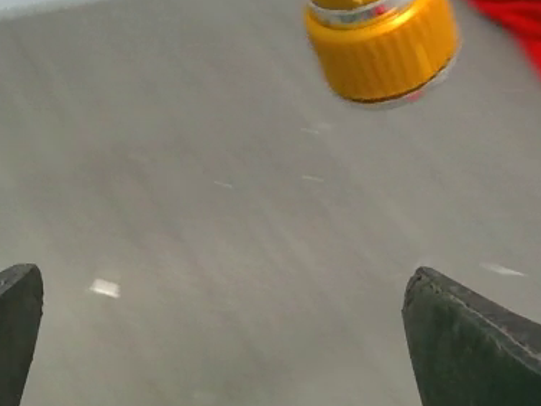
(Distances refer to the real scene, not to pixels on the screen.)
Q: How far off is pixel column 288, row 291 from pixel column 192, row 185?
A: That's roughly 4.5 inches.
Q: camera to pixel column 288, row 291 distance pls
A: Maybe 17.0 inches.
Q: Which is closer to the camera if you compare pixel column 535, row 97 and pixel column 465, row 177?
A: The nearer one is pixel column 465, row 177.
